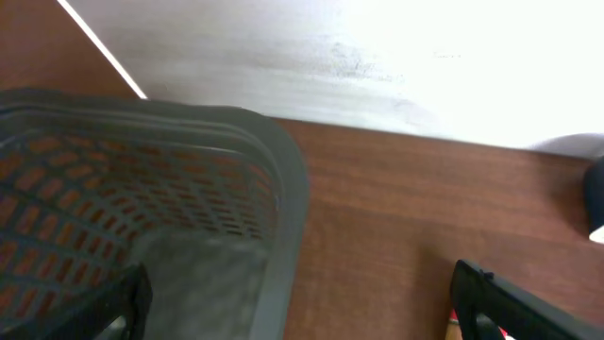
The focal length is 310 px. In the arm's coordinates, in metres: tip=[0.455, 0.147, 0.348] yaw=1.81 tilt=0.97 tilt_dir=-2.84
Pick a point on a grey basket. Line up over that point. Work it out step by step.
Grey basket: pixel (162, 184)
Going straight down, the gripper lands at: (323, 328)
Offset right in the image: about -0.165 m
Offset up in the image: about 0.130 m
Image right, in the arm's axes = (cos(yaw), sin(yaw)) = (cos(1.81), sin(1.81)) = (-0.237, 0.972)
Image up, in the arm's axes = (-sin(yaw), cos(yaw)) = (-0.972, -0.237)
Move = offset right * image right + offset up * image up = -0.165 * (-0.237, 0.972) + 0.130 * (-0.972, -0.237) = (-0.087, -0.191) m
Goal = tip + move = (0.455, 0.147) + (-0.087, -0.191) = (0.368, -0.044) m
Length of the move = sqrt((-0.087)^2 + (-0.191)^2) = 0.210 m
Lined up before the move (within 0.02 m)? 0.210 >= 0.02, so no
